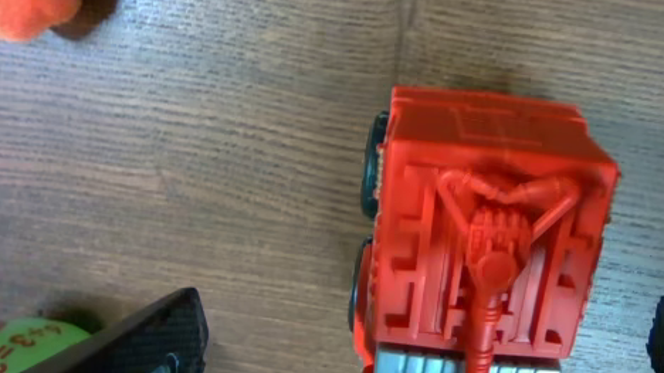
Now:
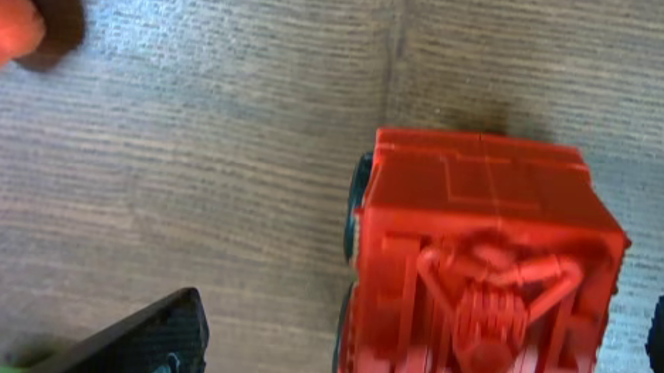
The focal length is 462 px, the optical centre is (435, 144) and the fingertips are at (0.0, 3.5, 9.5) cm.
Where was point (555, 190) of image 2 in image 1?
[555, 134]
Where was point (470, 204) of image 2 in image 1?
[480, 140]
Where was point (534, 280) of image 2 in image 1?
[537, 198]
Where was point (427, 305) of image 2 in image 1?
[443, 225]
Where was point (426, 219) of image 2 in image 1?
[442, 150]
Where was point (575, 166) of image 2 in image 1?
[572, 119]
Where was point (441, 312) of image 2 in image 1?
[456, 230]
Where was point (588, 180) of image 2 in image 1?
[584, 129]
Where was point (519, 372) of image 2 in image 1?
[524, 291]
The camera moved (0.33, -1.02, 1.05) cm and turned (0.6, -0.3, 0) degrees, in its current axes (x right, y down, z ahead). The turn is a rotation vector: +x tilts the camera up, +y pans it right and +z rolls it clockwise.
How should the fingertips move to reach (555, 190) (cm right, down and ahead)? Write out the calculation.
In image 1: (555, 134)
Lens distortion: small
Corrected for the turn = (555, 134) rotated by (-0.6, 0.3, 0) degrees = (558, 139)
Disparity in y = 139 - 190 = -51 px
Pixels from centre = 139 - 144 = -5 px
Depth = (focal length * move down - pixels from centre * move ahead) / disparity = (462 * (-1.02) - (-5) * 1.05) / (-51) = (-471.24 - (-5.25)) / (-51) = -465.99 / (-51) = 9.1 cm
Right of the camera = (x - centre x) * depth / focal length = (555 - 435) * 9.1 / 462 = 2.4 cm
Down from the camera = (y - centre y) * depth / focal length = (190 - 144) * 9.1 / 462 = 0.9 cm
From the fingertips = (right, down, depth) - fingertips = (2.4, 0.9, 9.1) - (0.0, 3.5, 9.5) = (2.4, -2.6, -0.4) cm
If I closed now, would that point be between the fingertips? no
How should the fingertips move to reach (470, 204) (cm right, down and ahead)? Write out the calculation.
In image 1: (480, 140)
Lens distortion: small
Corrected for the turn = (480, 140) rotated by (-0.6, 0.3, 0) degrees = (482, 145)
Disparity in y = 145 - 204 = -59 px
Pixels from centre = 145 - 144 = 1 px
Depth = (focal length * move down - pixels from centre * move ahead) / disparity = (462 * (-1.02) - 1 * 1.05) / (-59) = (-471.24 - 1.05) / (-59) = -472.29 / (-59) = 8.0 cm
Right of the camera = (x - centre x) * depth / focal length = (470 - 435) * 8.0 / 462 = 0.6 cm
Down from the camera = (y - centre y) * depth / focal length = (204 - 144) * 8.0 / 462 = 1.0 cm
From the fingertips = (right, down, depth) - fingertips = (0.6, 1.0, 8.0) - (0.0, 3.5, 9.5) = (0.6, -2.5, -1.5) cm
If I closed now, would that point be between the fingertips? no
